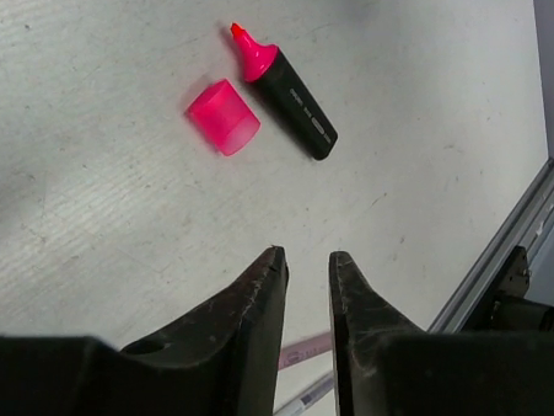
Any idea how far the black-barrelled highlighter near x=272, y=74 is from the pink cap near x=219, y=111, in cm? Close to 3.8 cm.
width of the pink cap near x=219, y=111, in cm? 3.2 cm
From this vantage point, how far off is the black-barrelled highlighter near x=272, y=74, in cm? Depth: 25.9 cm.
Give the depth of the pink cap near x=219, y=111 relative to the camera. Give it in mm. Around 241 mm.
